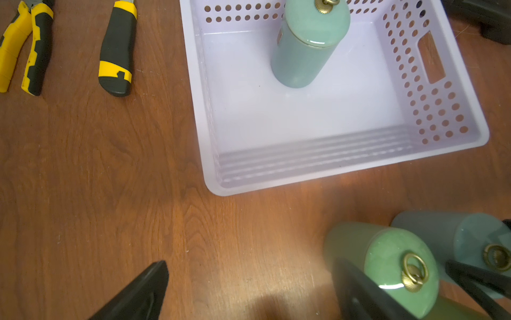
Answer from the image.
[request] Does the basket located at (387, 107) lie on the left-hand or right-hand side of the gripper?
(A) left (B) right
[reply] (B) right
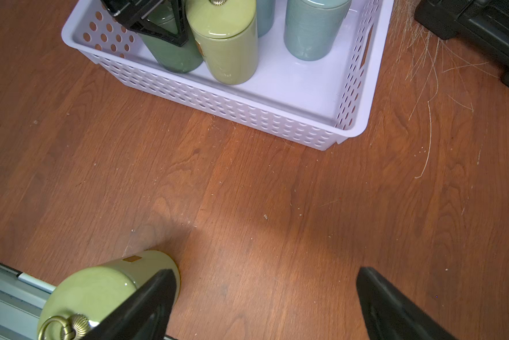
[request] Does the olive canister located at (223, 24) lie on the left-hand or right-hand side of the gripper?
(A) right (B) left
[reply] (B) left
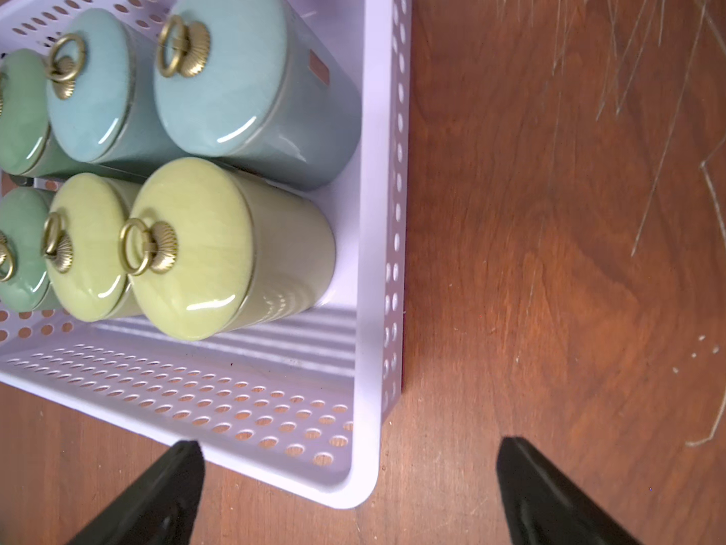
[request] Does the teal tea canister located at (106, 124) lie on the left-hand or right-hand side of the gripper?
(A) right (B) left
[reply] (B) left
